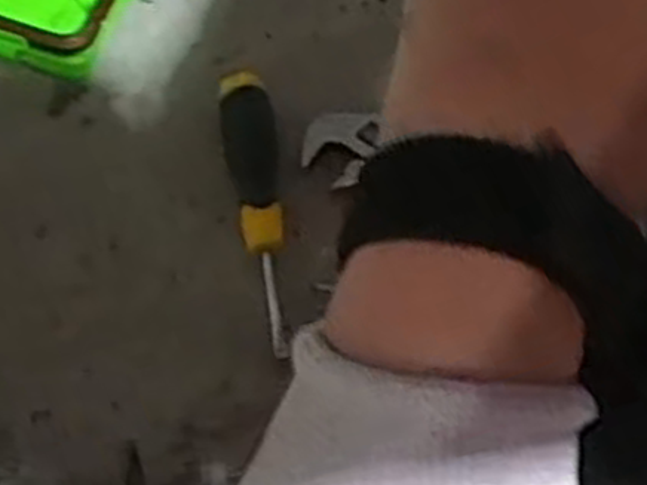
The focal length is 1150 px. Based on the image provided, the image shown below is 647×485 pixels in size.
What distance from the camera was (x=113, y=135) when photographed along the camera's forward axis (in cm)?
63.6

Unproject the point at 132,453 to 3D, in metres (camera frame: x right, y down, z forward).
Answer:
(-0.091, 0.101, 0.549)

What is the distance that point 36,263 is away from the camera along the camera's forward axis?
0.603m

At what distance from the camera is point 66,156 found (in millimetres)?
628

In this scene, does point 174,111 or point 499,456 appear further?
point 174,111

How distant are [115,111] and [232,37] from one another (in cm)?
7.8

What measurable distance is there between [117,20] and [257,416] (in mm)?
249

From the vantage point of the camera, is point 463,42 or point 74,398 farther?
point 74,398

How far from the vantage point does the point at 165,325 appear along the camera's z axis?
58.6cm

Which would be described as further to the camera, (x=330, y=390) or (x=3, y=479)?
(x=3, y=479)

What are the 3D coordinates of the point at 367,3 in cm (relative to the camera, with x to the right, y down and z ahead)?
(2.6, -14.2, 68.8)

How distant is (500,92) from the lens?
22.4 cm

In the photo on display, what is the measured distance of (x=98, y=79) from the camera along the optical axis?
2.114 feet

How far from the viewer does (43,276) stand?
1.969 ft

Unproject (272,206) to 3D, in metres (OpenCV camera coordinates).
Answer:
(-0.027, -0.018, 0.598)

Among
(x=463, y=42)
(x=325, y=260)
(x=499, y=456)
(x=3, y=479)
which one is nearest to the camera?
(x=499, y=456)

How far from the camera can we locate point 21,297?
59.4 centimetres

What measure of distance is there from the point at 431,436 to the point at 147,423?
0.374m

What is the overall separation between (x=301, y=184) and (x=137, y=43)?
132 millimetres

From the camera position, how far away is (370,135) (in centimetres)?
64.3

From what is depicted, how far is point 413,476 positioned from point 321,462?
0.020 m

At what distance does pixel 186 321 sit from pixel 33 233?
0.321 ft

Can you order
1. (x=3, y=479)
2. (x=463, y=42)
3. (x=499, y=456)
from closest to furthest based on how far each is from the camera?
(x=499, y=456), (x=463, y=42), (x=3, y=479)
